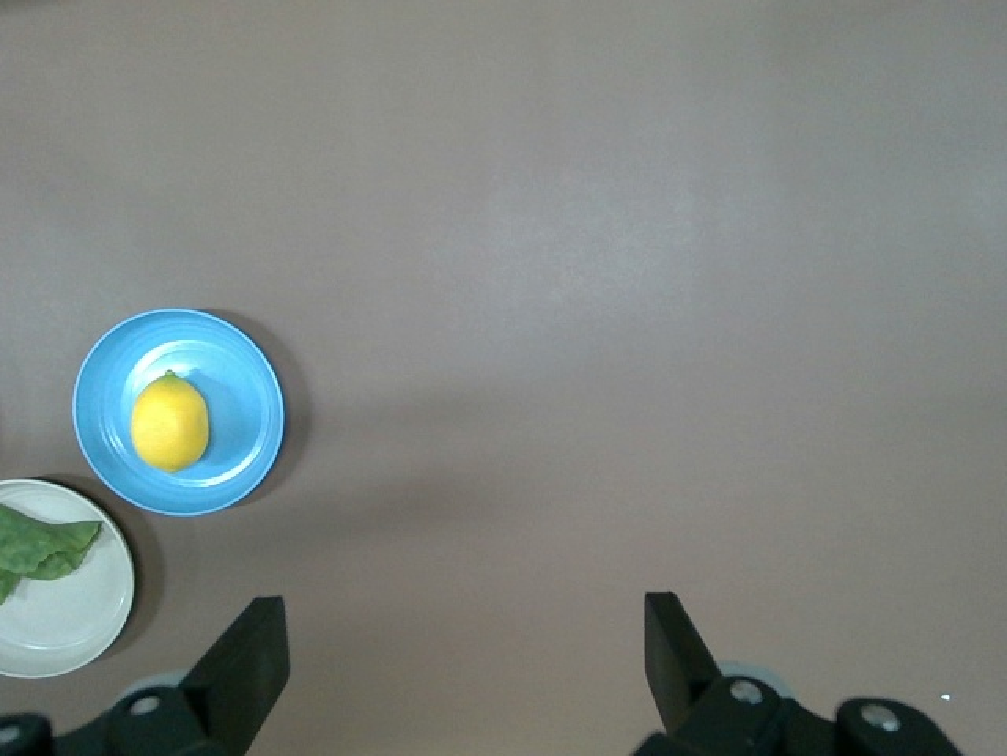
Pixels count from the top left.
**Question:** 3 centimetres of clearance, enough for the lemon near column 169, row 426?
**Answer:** no

